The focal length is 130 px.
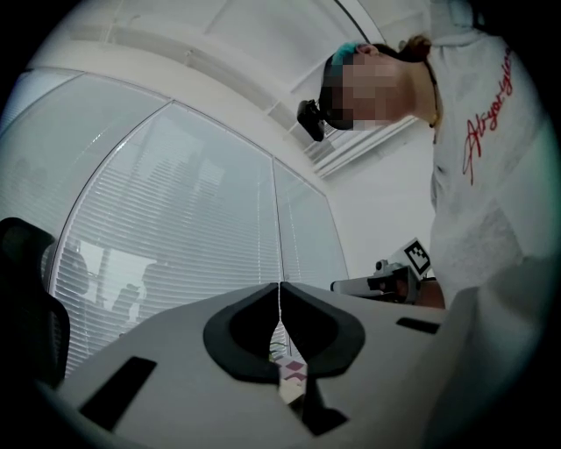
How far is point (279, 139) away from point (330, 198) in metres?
1.197

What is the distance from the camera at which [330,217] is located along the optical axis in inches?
68.73

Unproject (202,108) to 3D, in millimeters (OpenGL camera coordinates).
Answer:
(-693, 1026, -863)

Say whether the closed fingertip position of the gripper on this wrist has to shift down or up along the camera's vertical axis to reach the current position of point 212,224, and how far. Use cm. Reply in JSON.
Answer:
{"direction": "up", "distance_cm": 4.1}

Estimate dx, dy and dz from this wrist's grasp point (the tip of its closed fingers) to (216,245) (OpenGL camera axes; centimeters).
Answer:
(-31.4, -5.7, -49.0)

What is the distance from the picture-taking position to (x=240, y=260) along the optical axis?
0.655 m

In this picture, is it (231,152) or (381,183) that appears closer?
(231,152)

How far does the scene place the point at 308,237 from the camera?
1185 millimetres

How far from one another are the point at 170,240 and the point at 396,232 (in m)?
2.077

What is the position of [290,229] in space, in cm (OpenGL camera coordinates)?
(8.2, -5.5, -104.1)

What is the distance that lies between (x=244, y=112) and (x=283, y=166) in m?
0.880

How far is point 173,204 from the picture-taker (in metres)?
0.515

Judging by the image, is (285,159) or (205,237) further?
(285,159)

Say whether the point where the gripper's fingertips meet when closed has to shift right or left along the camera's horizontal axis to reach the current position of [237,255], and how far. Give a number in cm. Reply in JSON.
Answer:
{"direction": "left", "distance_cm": 22.6}

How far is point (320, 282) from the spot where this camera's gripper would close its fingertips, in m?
1.079

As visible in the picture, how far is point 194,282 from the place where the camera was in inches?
18.17

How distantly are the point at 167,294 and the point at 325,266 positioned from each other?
3.899ft

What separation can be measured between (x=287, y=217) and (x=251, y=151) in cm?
69.0

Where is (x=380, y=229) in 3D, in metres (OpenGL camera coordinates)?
(1.295, -0.089, -1.463)

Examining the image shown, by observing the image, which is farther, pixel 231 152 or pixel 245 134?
pixel 245 134

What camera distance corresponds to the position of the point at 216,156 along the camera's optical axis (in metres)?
0.801

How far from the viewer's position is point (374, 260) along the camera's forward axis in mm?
1407

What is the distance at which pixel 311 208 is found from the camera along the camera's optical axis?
1454 mm

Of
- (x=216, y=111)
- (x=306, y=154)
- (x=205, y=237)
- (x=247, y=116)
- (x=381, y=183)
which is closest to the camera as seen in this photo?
(x=205, y=237)

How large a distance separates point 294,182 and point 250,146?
59.0 centimetres

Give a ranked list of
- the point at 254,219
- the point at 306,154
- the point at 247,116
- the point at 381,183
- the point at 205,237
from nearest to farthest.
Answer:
the point at 205,237, the point at 254,219, the point at 247,116, the point at 381,183, the point at 306,154

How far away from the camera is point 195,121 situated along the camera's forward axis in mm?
773
